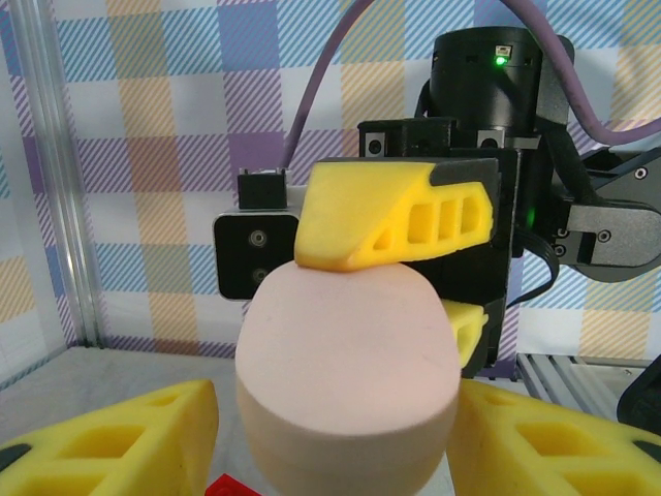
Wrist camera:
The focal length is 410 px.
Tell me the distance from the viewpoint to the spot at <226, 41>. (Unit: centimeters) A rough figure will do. Around 59 cm.
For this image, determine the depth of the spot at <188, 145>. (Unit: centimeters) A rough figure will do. Depth: 64 cm.
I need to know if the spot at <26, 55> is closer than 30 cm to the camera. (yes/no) No
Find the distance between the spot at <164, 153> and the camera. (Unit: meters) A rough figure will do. I'd estimate 0.65 m.
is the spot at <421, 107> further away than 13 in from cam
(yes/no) No
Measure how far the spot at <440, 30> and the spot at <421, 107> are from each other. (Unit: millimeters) About 375 mm, straight-line.
